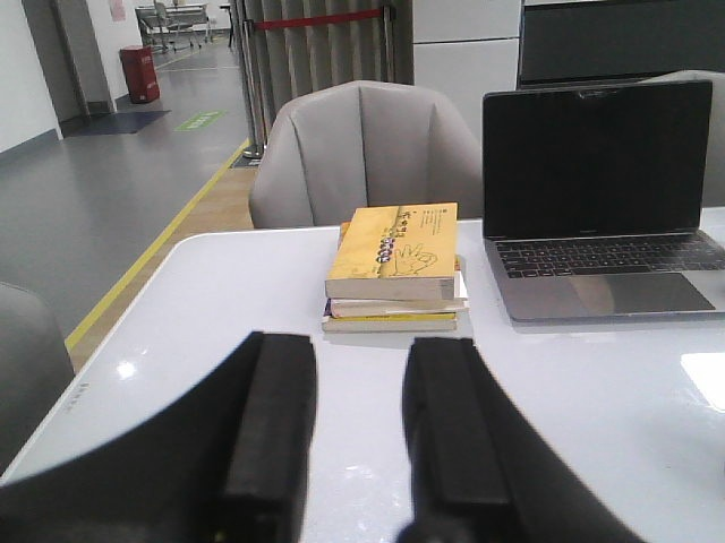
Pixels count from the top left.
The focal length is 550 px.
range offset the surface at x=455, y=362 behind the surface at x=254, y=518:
1.2 inches
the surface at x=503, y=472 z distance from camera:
2.9 inches
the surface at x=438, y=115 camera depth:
43.8 inches
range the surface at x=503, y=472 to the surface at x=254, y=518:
1.3 inches
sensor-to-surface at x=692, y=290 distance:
25.6 inches
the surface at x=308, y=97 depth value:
45.0 inches
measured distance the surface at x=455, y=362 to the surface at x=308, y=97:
43.2 inches
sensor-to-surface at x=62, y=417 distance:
21.3 inches
